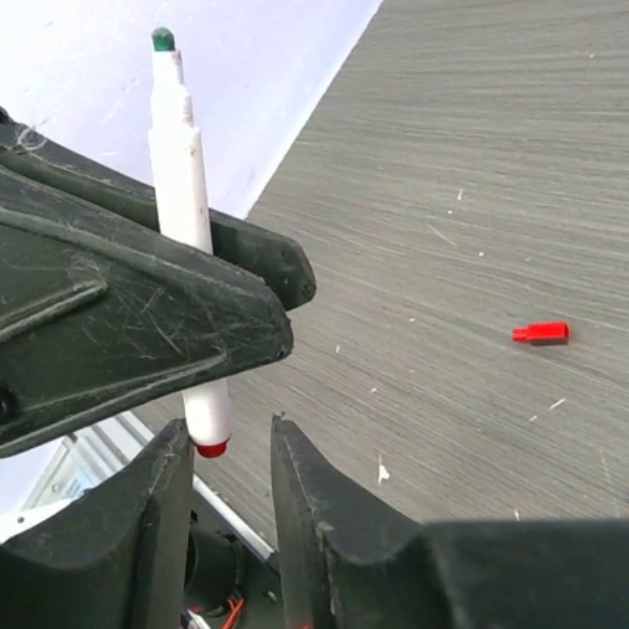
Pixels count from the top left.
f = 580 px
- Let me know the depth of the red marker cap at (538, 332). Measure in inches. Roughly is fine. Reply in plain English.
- 15 inches.
